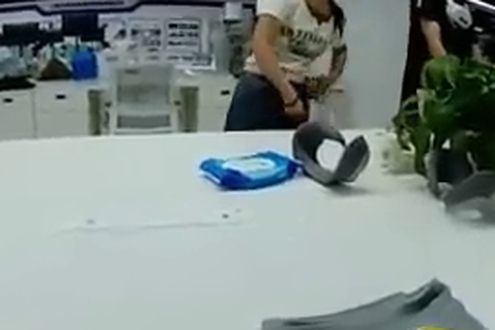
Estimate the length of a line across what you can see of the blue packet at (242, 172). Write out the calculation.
Physical span ≈ 18.9 cm
Edges: (206, 177), (299, 165)
Apparent span = √((299 − 206)² + (177 − 165)²) = 94 px
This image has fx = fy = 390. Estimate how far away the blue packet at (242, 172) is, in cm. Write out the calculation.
Distance = focal length × physical span / apparent span = 390 × 18.9 / 94 = 78.4 cm
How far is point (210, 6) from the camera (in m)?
5.701
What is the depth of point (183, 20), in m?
5.671
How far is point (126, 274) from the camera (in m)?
0.418
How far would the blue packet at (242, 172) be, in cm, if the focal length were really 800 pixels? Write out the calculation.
Distance = focal length × physical span / apparent span = 800 × 18.9 / 94 = 160.9 cm
